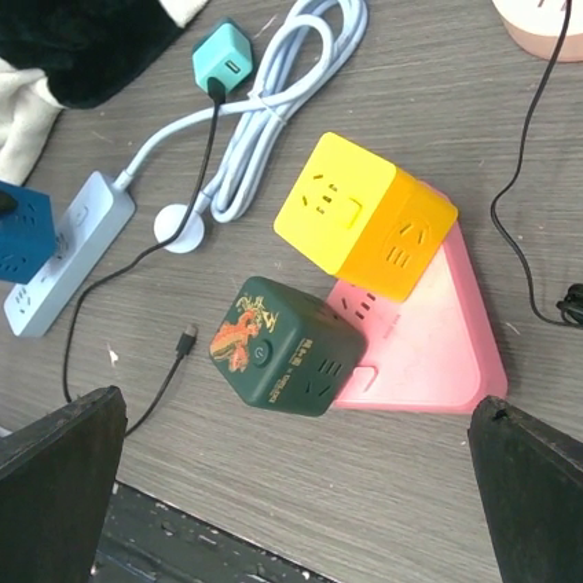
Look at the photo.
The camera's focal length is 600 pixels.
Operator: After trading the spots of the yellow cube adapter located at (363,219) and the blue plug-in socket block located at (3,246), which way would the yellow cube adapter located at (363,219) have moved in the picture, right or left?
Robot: left
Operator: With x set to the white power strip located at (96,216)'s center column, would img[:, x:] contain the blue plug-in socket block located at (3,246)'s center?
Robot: no
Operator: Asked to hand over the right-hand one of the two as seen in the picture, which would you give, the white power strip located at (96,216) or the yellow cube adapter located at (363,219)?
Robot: the yellow cube adapter
